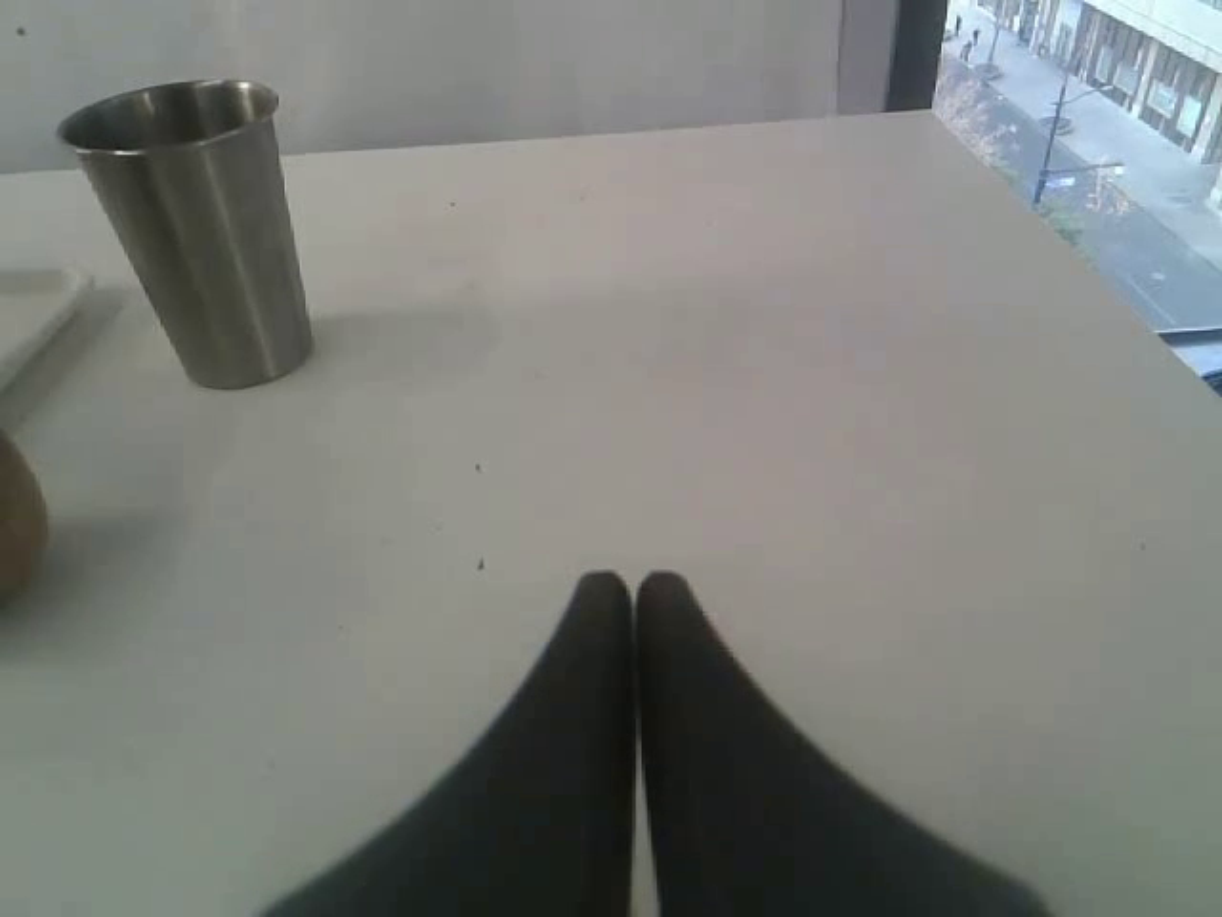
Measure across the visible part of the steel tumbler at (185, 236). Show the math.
True size: about 13.4 cm
Edges: (163, 84), (207, 387)
Apparent size = sqrt((207 - 163)^2 + (387 - 84)^2) = 306 px
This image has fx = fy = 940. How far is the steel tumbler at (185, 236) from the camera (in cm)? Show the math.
Depth = focal length * true size / apparent size = 940 * 13.4 / 306 = 41.2 cm
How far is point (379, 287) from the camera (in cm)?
52.4
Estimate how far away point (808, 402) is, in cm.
41.5
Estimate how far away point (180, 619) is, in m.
0.322
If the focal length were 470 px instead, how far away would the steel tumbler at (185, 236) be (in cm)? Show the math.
Depth = focal length * true size / apparent size = 470 * 13.4 / 306 = 20.6 cm
